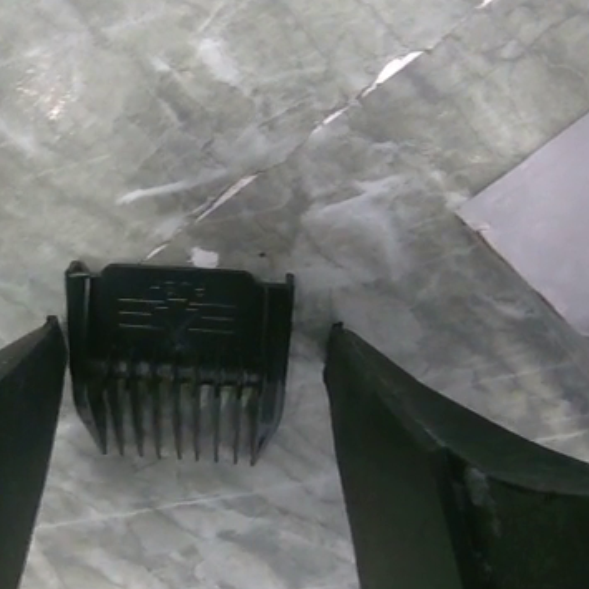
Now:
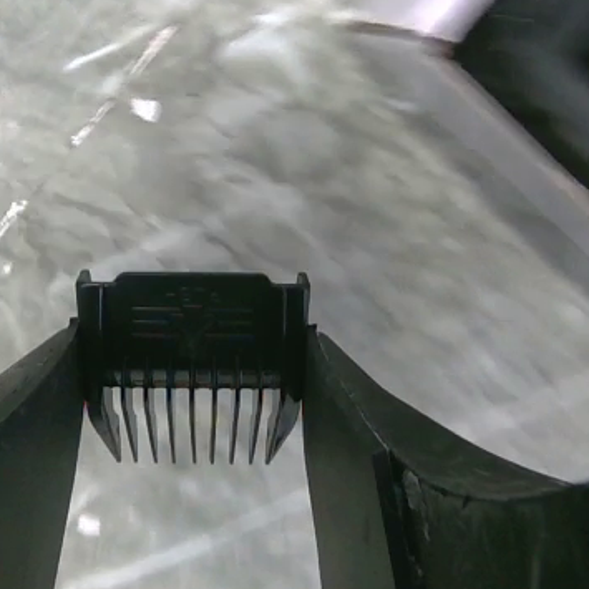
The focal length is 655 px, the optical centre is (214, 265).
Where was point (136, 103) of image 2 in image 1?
[196, 252]
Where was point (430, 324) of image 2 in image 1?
hidden
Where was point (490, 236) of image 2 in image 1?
hidden
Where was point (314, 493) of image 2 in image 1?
on the gripper
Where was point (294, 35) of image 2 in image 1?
[397, 211]
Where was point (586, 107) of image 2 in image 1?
out of view
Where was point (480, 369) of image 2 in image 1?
out of view
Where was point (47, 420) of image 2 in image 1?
on the gripper
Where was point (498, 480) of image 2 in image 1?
on the gripper
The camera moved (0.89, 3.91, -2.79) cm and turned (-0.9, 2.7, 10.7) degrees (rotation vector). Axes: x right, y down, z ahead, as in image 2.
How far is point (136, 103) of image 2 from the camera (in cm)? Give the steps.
Match in image 1: (196, 252)
Lens distortion: small
Without the rotation = (196, 252) rotated by (0.9, -2.7, -10.7) degrees = (162, 248)
Disparity in y = 248 - 103 = 145 px
Pixels from centre = 248 - 265 = -17 px
Depth = (focal length * move down - pixels from centre * move ahead) / disparity = (655 * 3.91 - (-17) * (-2.79)) / 145 = (2561.05 - 47.43) / 145 = 2513.62 / 145 = 17.3 cm
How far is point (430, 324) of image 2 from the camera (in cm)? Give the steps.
Match in image 1: hidden, so can't triangulate
Depth by eye: about 20.1 cm
